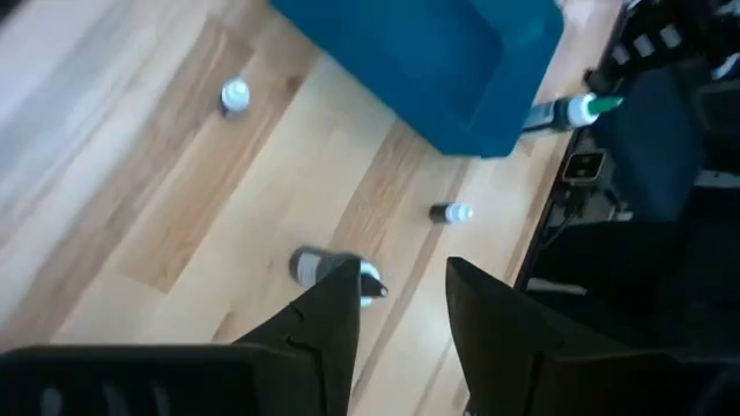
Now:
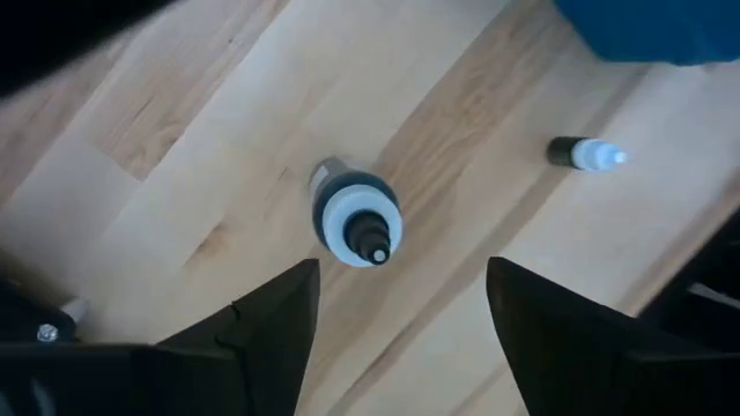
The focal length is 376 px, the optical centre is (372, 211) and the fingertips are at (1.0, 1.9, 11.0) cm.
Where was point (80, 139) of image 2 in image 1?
[115, 273]
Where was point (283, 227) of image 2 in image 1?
[273, 305]
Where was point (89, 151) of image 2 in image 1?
[123, 280]
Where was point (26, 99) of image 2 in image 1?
[69, 254]
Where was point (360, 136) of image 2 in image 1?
[316, 229]
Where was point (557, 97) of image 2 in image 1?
[427, 182]
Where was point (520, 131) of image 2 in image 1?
[412, 205]
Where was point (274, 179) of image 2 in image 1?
[264, 271]
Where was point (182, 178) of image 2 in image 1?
[196, 284]
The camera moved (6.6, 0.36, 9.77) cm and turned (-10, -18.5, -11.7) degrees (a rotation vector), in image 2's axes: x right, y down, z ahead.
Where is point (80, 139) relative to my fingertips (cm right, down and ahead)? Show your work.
Same point in image 1: (115, 273)
Lens distortion: small
Corrected for the turn = (115, 273) rotated by (10, 18.5, 11.7) degrees = (265, 168)
Parallax in x = 265 − 80 = 185 px
Pixels from centre = 265 − 372 = -107 px
Depth = (focal length × move right − pixels from centre × move ahead) ÷ parallax = (376 × 6.6 − (-107) × 9.77) ÷ 185 = (2481.6 − (-1045.39)) ÷ 185 = 3526.99 ÷ 185 = 19.1 cm
Right of the camera ≈ -15.1 cm
Down from the camera ≈ -3.7 cm
Offset = (right, down, depth) − fingertips = (-15.1, -3.7, 19.1) − (1.0, 1.9, 11.0) = (-16.1, -5.6, 8.1) cm
If I closed now, would that point be between the fingertips? no
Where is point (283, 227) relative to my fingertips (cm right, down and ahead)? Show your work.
Same point in image 1: (273, 305)
Lens distortion: small
Corrected for the turn = (273, 305) rotated by (10, 18.5, 11.7) degrees = (388, 227)
Parallax in x = 388 − 283 = 105 px
Pixels from centre = 388 − 372 = 16 px
Depth = (focal length × move right − pixels from centre × move ahead) ÷ parallax = (376 × 6.6 − 16 × 9.77) ÷ 105 = (2481.6 − 156.32) ÷ 105 = 2325.28 ÷ 105 = 22.1 cm
Right of the camera = (x − centre x) × depth ÷ focal length = (283 − 372) × 22.1 ÷ 376 = -5.2 cm
Down from the camera = (y − centre y) × depth ÷ focal length = (227 − 211) × 22.1 ÷ 376 = 0.9 cm
Offset = (right, down, depth) − fingertips = (-5.2, 0.9, 22.1) − (1.0, 1.9, 11.0) = (-6.2, -1.0, 11.1) cm
If I closed now, would that point be between the fingertips? no
